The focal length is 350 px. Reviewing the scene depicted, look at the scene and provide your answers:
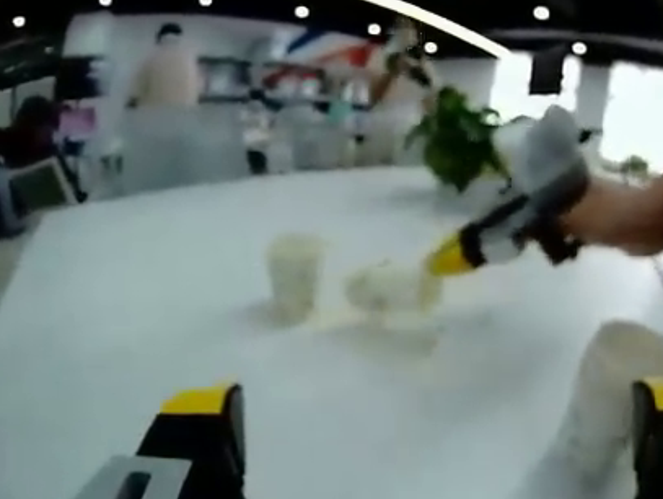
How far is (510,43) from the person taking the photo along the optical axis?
4.397 metres

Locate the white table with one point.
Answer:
(101,328)

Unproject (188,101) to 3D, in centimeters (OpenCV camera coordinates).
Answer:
(-106.5, -97.8, 212.8)

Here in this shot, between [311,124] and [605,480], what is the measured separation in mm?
2884

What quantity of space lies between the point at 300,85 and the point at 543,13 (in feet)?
12.090

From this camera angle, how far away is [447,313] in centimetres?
39.0

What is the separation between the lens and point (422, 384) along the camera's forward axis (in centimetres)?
28.4

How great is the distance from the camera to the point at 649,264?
0.504m

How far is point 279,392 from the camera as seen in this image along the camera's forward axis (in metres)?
0.281

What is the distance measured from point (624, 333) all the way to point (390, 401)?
0.626 feet

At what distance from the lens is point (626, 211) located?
0.667ft

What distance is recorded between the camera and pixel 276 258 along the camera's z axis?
357mm

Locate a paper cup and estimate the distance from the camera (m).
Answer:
[292,276], 0.360 m

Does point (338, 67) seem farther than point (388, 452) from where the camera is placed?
Yes

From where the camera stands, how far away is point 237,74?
14.883ft

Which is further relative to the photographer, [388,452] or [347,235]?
[347,235]

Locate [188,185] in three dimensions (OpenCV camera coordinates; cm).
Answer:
(-47.2, -19.5, 103.8)

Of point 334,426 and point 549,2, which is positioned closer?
point 334,426

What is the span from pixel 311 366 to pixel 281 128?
2556 millimetres

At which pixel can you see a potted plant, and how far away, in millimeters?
[460, 141], 756 millimeters
